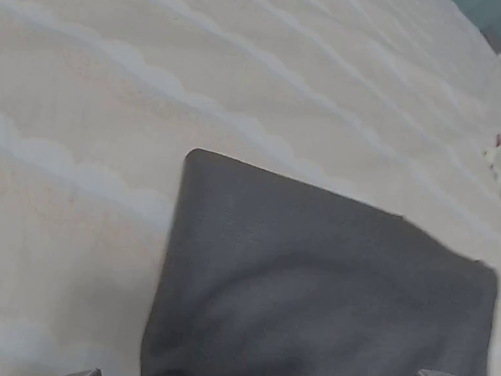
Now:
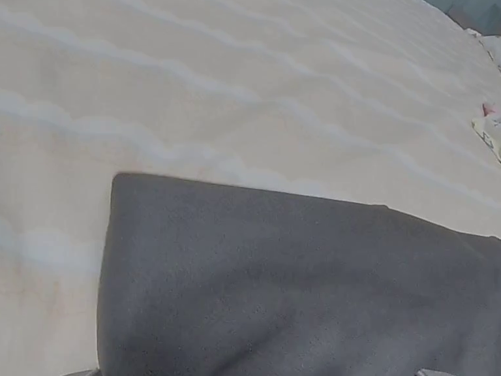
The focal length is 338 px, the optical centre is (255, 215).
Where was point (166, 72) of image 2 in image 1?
[233, 43]
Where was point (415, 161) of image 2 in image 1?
[430, 177]
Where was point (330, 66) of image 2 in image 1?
[374, 69]
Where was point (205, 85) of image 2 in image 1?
[266, 64]
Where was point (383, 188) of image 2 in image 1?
[399, 196]
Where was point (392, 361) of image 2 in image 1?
[389, 350]
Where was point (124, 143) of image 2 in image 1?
[189, 105]
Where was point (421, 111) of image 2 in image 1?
[443, 130]
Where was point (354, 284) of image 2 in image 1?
[367, 277]
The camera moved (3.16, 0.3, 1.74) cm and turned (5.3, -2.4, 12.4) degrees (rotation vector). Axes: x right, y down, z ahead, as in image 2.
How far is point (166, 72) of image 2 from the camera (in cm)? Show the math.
Match in image 1: (233, 43)
Lens distortion: too large to triangulate
Estimated depth ≈ 22.1 cm
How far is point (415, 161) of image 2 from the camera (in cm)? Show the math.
Match in image 1: (430, 177)
Lens distortion: too large to triangulate
Estimated depth ≈ 30.7 cm
